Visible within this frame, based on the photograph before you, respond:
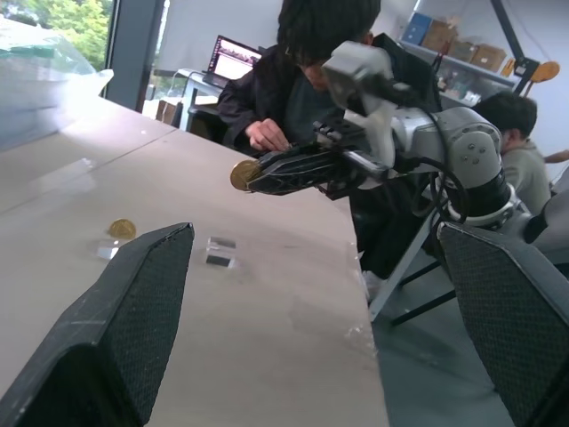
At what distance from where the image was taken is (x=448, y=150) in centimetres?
32.3

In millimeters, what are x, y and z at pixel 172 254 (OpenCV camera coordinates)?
(-26, 9, 86)

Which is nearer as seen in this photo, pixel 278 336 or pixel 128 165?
pixel 278 336

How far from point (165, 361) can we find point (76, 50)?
0.484 meters

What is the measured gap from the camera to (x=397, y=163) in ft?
1.042

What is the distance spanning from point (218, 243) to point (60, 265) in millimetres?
142

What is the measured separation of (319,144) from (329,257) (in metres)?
0.179

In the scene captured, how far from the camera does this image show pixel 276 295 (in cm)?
34.1

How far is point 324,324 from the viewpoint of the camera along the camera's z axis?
1.087 ft

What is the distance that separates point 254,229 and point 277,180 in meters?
0.135

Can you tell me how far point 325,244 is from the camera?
0.472 metres

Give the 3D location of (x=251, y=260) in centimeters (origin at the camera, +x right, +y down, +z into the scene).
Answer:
(-2.9, 4.5, 36.9)

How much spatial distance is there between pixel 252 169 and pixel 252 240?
4.47 inches

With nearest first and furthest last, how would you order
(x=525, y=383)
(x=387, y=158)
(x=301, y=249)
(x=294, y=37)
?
(x=525, y=383) → (x=387, y=158) → (x=301, y=249) → (x=294, y=37)

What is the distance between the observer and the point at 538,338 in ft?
0.208

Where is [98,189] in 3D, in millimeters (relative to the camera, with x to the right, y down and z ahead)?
(-200, -32, 392)

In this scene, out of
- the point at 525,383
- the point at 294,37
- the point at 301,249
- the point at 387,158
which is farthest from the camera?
the point at 294,37

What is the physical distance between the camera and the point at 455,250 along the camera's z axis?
9.5cm

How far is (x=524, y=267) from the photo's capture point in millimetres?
69

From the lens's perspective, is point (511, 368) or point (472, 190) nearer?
point (511, 368)

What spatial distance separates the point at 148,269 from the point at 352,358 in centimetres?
27.5

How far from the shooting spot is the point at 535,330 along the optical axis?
64mm

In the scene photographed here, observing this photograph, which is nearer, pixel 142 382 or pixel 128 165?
pixel 142 382
